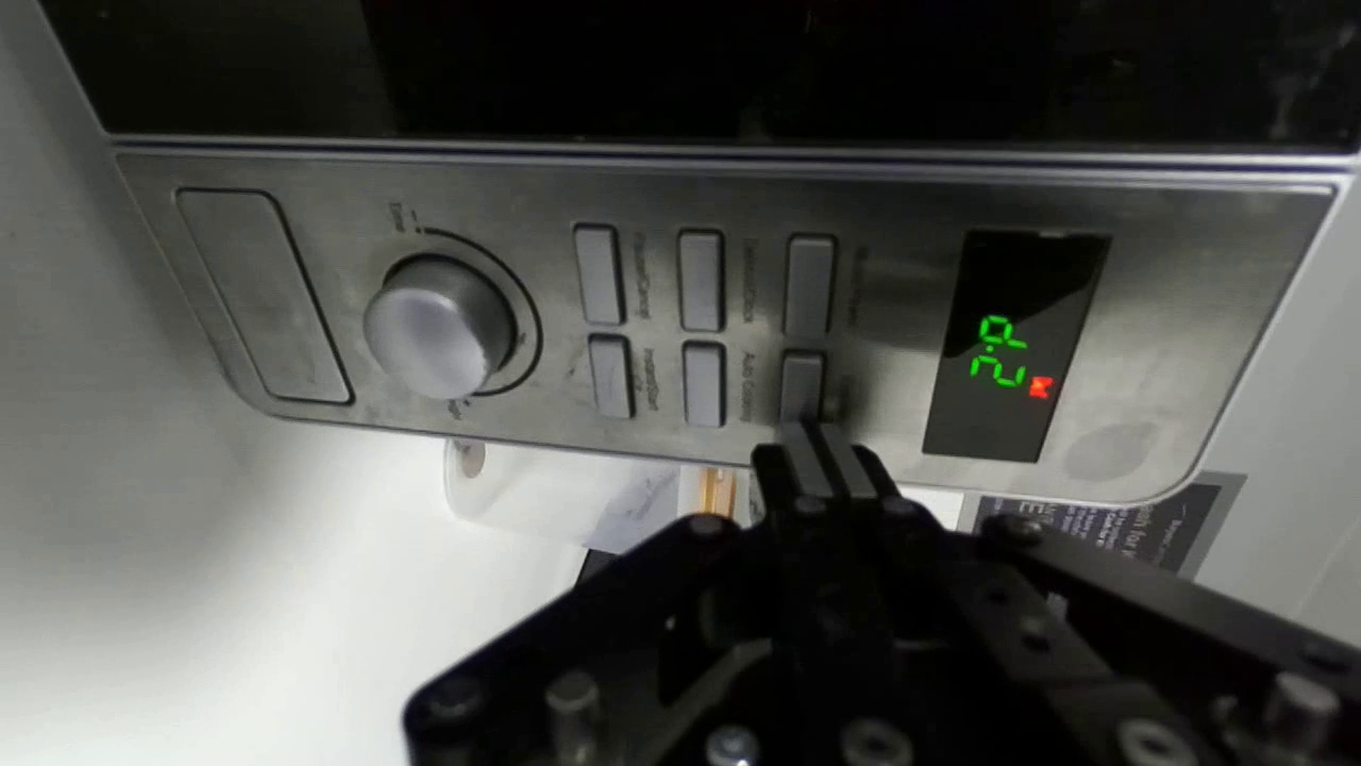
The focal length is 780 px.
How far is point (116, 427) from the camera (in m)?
0.205
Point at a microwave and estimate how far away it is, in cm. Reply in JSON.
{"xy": [602, 225], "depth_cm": 15.0}
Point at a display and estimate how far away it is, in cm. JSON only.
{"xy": [1027, 272], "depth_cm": 13.9}
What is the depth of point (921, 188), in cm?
13.3
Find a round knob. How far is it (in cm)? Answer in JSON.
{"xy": [437, 317], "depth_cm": 16.2}
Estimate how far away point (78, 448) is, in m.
0.196
